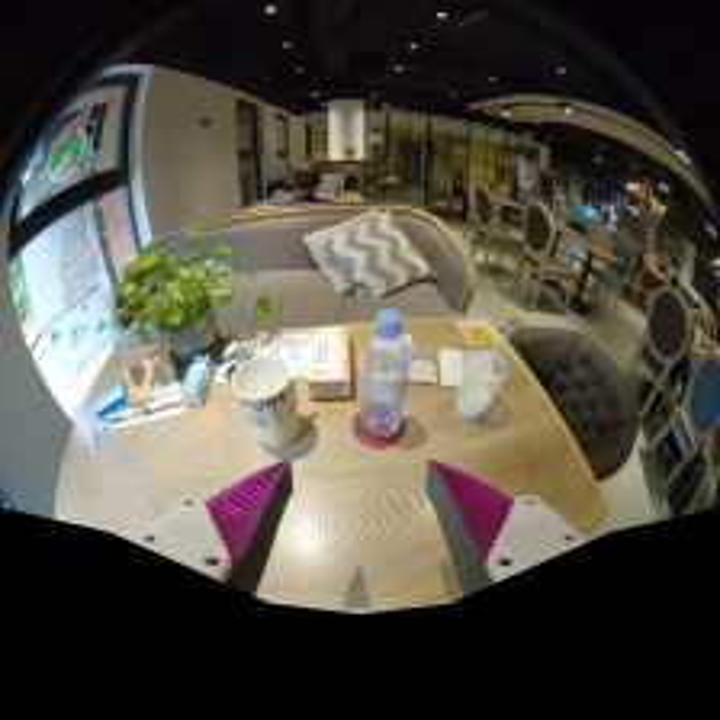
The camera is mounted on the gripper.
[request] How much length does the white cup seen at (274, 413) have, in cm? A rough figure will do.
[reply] around 14 cm
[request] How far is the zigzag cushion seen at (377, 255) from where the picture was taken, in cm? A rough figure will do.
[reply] About 123 cm from the camera.
